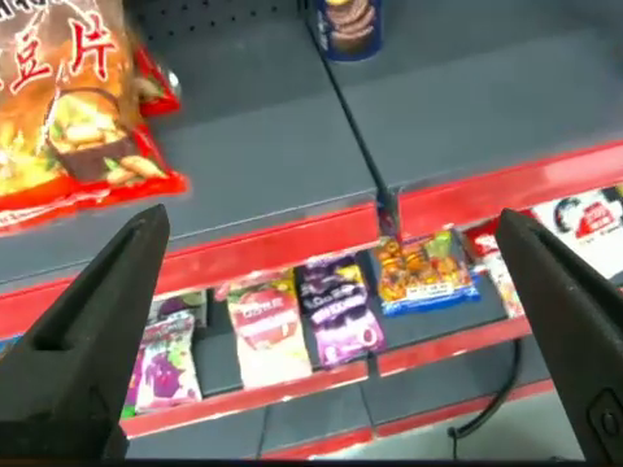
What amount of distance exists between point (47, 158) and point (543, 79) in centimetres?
44.0

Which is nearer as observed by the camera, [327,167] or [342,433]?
[327,167]

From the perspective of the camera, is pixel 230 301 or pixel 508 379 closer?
pixel 230 301

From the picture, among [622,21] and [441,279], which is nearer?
[622,21]

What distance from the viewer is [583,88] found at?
1.278 feet

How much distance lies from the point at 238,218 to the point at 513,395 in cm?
97.8

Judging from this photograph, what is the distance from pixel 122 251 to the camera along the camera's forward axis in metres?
0.104

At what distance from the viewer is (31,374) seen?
0.071m

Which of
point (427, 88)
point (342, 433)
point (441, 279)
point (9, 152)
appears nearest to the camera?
point (9, 152)

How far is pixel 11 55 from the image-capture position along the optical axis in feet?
1.105

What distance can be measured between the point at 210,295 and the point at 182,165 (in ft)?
1.414

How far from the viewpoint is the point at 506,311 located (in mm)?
707

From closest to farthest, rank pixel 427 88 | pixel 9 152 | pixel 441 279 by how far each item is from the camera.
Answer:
pixel 9 152
pixel 427 88
pixel 441 279

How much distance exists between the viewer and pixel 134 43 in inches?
16.04

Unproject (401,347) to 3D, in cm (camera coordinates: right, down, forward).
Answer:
(14.5, 18.4, 69.0)

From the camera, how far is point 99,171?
13.68 inches

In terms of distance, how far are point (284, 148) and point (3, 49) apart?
238 mm

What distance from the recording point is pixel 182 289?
35.3 cm

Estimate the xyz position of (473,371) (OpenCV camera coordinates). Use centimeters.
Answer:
(40.0, 34.3, 105.9)

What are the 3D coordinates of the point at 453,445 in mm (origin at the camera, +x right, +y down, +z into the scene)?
(348, 521, 1043)

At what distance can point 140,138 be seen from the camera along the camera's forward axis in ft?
1.174

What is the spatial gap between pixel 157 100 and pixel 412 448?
39.24 inches
